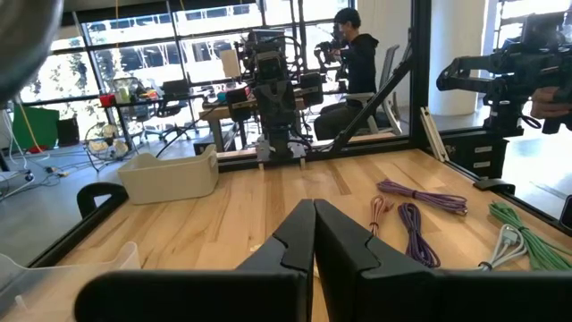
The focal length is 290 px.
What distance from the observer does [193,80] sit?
12.239ft

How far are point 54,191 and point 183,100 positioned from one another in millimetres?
1716

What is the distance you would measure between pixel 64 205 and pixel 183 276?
347.2 centimetres

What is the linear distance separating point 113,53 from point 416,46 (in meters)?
4.23

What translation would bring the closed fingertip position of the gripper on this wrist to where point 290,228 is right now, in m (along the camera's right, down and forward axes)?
(-0.010, -0.001, -0.030)

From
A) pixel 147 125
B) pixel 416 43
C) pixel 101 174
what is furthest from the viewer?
pixel 147 125

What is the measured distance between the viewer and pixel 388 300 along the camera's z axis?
1.76 inches

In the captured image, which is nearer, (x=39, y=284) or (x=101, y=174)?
(x=39, y=284)

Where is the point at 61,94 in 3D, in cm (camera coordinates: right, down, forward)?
(-297.9, -91.6, 375.9)

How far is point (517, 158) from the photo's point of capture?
2.79 metres

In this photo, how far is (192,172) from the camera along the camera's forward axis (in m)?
0.60

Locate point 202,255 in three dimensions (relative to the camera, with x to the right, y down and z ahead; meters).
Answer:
(-0.128, 0.136, 0.431)

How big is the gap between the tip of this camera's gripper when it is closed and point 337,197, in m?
0.46

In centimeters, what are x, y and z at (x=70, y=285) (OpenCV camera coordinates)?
(-26.8, 14.9, 35.2)

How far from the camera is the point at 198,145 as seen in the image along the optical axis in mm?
2486

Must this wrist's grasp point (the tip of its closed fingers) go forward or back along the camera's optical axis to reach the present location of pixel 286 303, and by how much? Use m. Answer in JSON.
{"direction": "back", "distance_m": 0.073}

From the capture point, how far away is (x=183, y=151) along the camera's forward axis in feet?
11.14

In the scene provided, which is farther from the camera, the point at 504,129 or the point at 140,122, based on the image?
the point at 140,122

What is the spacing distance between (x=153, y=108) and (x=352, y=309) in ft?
13.05

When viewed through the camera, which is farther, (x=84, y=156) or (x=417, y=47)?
(x=84, y=156)

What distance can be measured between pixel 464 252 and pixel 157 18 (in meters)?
4.46

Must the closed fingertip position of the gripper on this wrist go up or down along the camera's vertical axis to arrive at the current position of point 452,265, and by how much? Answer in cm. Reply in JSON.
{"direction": "down", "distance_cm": 10.4}

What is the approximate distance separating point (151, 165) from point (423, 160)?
648mm

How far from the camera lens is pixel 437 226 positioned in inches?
16.91

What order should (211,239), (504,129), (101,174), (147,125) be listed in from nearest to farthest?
(211,239) < (504,129) < (101,174) < (147,125)

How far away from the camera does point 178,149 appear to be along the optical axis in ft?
11.30

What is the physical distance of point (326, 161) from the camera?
0.75 m
